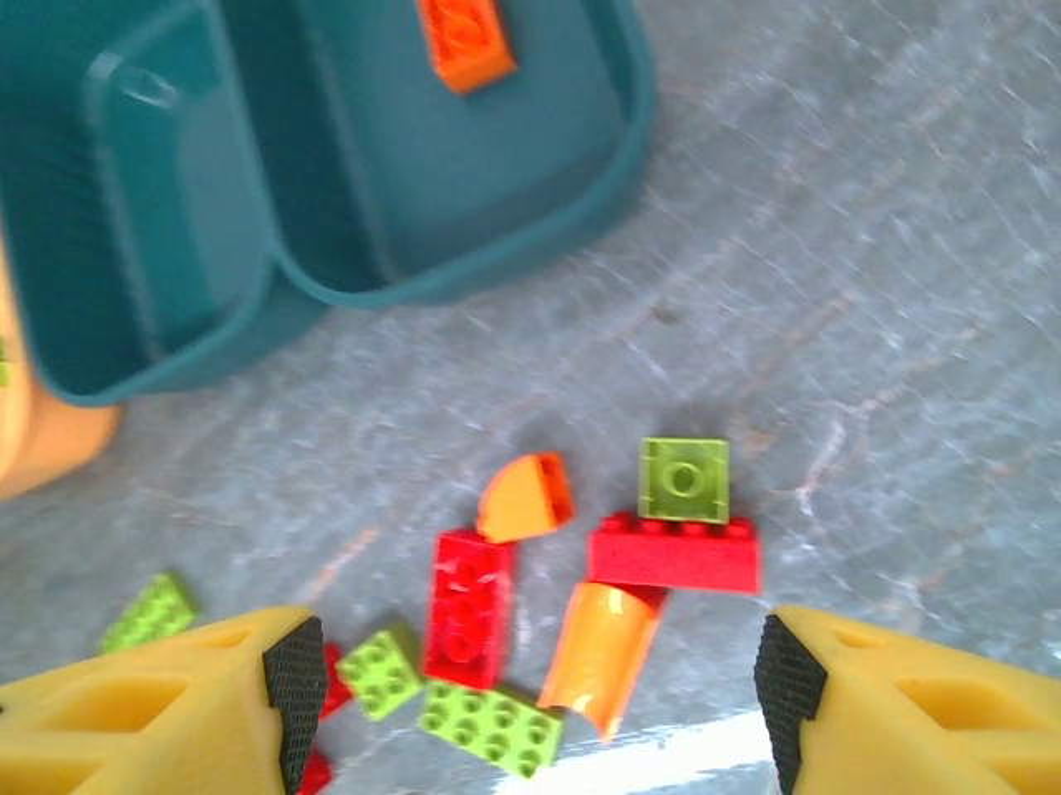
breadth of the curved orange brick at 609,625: 3.3 cm
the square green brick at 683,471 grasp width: 3.4 cm
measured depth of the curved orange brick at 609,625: 25.1 cm
